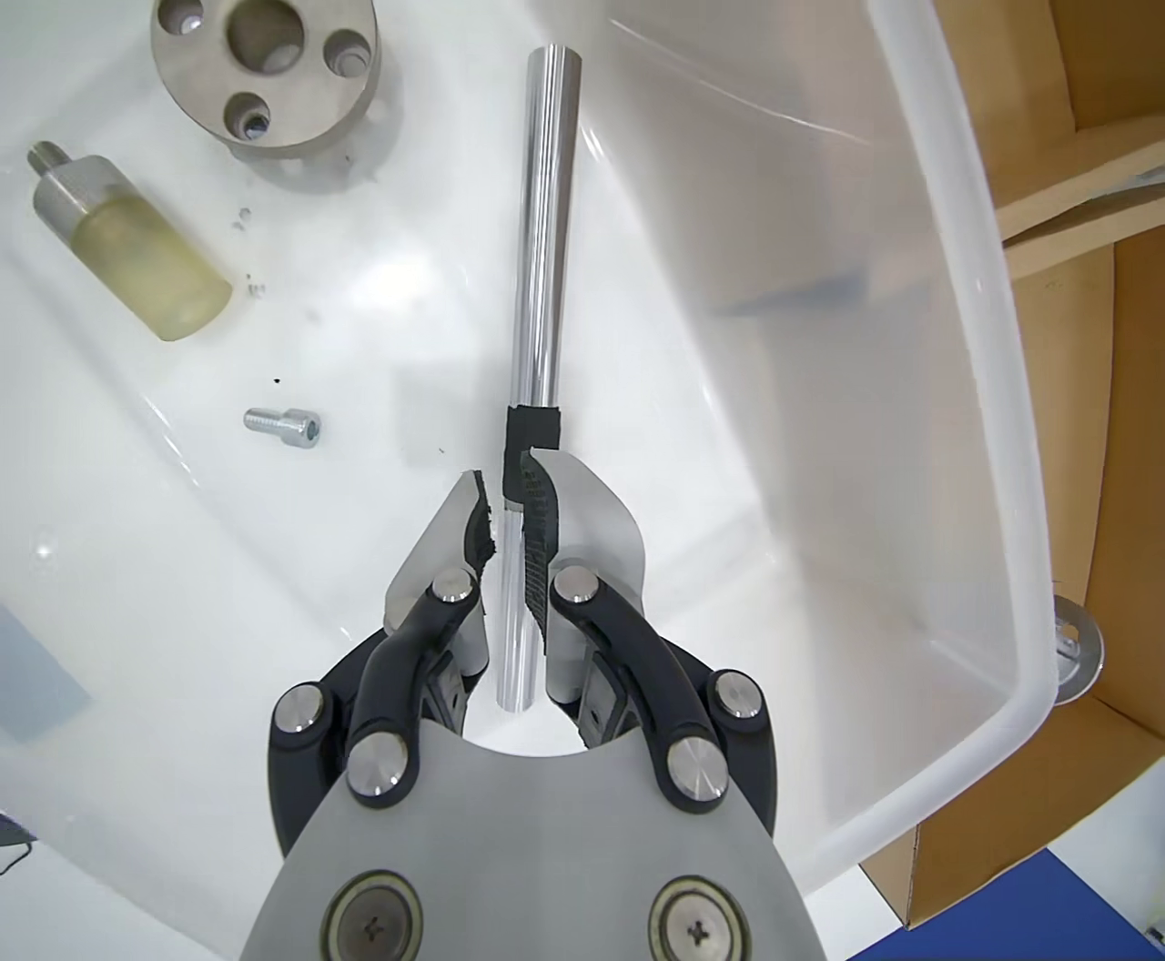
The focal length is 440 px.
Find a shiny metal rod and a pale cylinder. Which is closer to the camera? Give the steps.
Shiny metal rod: at (546, 227), depth ≈ 14.0 cm
Pale cylinder: at (136, 252), depth ≈ 11.6 cm
Depths: 11.6 < 14.0
Closer to the camera: pale cylinder
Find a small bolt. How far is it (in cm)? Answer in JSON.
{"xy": [286, 425], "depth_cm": 14.5}
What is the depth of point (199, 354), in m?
0.139
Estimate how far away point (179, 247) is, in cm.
12.3
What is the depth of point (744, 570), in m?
0.201
